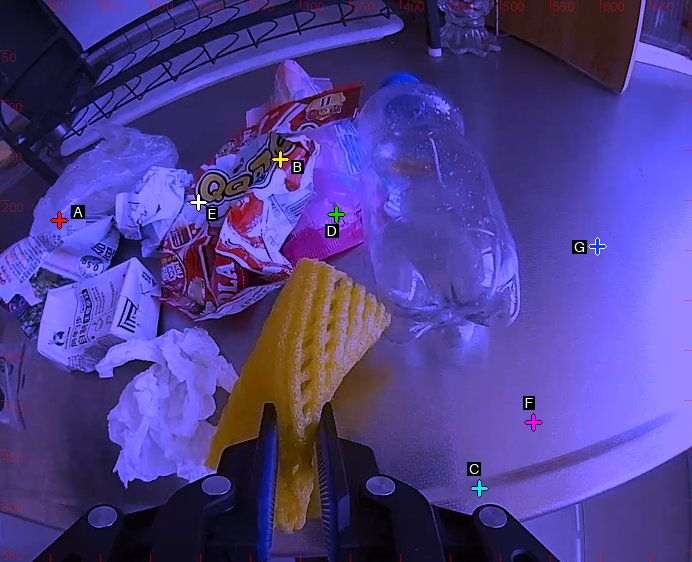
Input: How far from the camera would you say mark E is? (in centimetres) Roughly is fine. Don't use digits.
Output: Nineteen centimetres
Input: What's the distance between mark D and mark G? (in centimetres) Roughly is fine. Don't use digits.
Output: Fifteen centimetres
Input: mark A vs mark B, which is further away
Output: Mark A
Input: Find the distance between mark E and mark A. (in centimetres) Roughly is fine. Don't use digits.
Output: Ten centimetres
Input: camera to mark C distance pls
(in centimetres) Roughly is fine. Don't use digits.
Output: Thirteen centimetres
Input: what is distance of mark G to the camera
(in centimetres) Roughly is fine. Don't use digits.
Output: Seventeen centimetres
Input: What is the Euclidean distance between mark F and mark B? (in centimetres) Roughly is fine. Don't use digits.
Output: Sixteen centimetres
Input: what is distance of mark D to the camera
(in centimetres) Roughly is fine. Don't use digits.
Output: Nineteen centimetres
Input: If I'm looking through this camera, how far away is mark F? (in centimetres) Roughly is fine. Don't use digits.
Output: Thirteen centimetres
